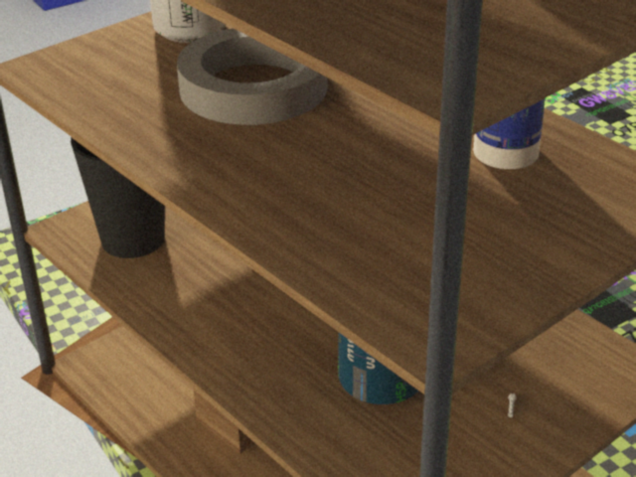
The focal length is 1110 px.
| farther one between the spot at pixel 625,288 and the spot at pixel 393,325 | the spot at pixel 625,288 |
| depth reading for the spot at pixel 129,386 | 40.3 inches |
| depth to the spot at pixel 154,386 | 40.3 inches |
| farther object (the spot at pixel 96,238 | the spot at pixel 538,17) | the spot at pixel 96,238 |
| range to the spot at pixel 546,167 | 29.1 inches |
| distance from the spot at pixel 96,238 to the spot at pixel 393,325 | 16.1 inches |
